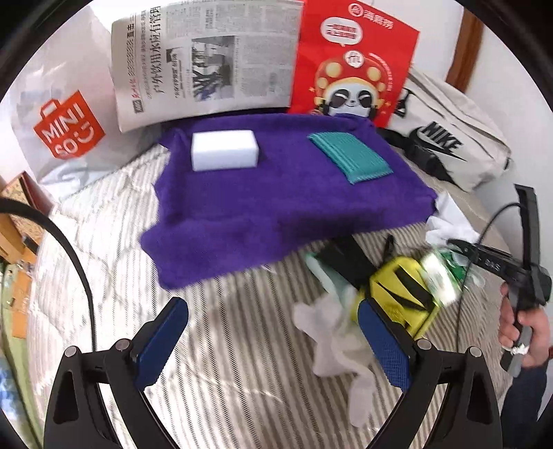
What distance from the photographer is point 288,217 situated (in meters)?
0.181

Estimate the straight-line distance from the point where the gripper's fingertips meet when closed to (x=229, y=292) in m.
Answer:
0.062

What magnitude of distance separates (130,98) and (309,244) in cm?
27.8

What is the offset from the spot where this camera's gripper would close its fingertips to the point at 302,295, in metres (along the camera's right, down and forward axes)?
(0.026, 0.015, 0.052)

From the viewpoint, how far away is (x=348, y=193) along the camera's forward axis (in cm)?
25.3

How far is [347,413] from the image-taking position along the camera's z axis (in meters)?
0.124

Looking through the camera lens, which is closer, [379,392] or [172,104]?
[379,392]

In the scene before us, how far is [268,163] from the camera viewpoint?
0.270 meters

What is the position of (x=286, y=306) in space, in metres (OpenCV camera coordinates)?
(0.012, 0.058, 0.176)

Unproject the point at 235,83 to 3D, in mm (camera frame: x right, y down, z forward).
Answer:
(-55, -230, 246)

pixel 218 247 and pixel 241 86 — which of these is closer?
pixel 218 247

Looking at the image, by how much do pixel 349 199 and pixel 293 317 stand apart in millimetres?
157

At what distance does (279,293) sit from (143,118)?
0.845 feet

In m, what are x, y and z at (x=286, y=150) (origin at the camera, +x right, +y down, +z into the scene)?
(0.020, -0.130, 0.290)

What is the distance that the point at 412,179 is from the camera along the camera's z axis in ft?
0.835

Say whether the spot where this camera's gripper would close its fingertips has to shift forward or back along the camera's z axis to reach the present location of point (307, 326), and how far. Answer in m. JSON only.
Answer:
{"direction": "forward", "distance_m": 0.028}

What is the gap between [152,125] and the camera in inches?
10.23

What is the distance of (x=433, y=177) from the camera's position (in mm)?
334

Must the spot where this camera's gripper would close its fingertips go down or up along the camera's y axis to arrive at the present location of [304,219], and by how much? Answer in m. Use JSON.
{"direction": "up", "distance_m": 0.052}

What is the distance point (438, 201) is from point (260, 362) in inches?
11.40

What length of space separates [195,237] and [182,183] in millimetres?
84

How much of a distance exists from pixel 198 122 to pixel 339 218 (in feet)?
0.790

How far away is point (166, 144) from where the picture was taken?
0.832 ft

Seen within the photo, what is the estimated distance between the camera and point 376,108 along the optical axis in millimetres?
323

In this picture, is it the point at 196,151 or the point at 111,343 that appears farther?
the point at 196,151

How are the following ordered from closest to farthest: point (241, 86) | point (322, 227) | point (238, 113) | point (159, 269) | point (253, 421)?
point (253, 421), point (159, 269), point (322, 227), point (241, 86), point (238, 113)

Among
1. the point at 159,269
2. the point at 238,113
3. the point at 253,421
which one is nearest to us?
the point at 253,421
